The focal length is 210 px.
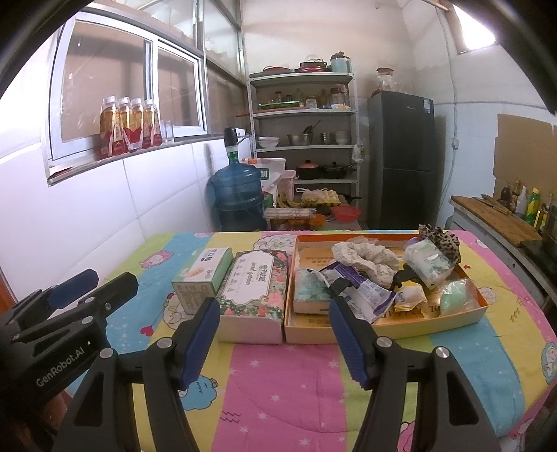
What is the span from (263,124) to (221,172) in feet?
4.459

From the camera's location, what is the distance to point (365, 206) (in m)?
2.217

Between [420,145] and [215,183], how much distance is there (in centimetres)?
177.5

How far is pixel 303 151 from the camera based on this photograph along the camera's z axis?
208.6cm

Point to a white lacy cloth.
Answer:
[366, 257]

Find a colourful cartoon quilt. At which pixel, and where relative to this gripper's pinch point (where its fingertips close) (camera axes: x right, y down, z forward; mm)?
(289, 386), offset (13, 115, 59)

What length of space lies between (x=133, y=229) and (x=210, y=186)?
59.4cm

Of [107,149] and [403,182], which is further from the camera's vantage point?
[403,182]

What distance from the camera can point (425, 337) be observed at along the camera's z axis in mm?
206

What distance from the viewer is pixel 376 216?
6.391 ft

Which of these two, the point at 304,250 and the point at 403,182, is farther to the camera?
the point at 403,182

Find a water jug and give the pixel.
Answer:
[238, 189]

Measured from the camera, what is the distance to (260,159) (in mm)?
1341

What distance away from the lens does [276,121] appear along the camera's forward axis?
6.582 ft

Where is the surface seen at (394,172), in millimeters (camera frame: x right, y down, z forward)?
(1068, -630, 1637)

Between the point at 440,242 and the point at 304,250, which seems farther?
the point at 304,250

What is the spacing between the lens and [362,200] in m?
2.200

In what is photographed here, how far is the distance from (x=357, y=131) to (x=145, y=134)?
1.742 metres

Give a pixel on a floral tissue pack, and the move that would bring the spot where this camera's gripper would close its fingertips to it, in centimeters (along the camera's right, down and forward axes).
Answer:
(254, 289), offset (-2.6, 1.9, 12.1)

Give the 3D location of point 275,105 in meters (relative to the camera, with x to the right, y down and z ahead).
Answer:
(-0.003, -1.276, 1.684)

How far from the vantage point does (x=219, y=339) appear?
0.244 meters

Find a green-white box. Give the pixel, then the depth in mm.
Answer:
(204,275), 268 mm

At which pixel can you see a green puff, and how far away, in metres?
(454, 299), 0.203 metres
